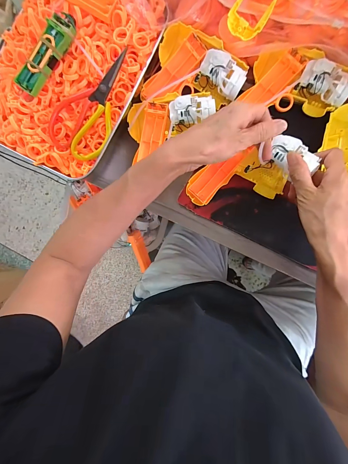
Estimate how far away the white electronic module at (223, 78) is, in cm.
34.1
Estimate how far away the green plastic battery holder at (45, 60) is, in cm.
33.3
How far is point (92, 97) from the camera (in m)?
0.340
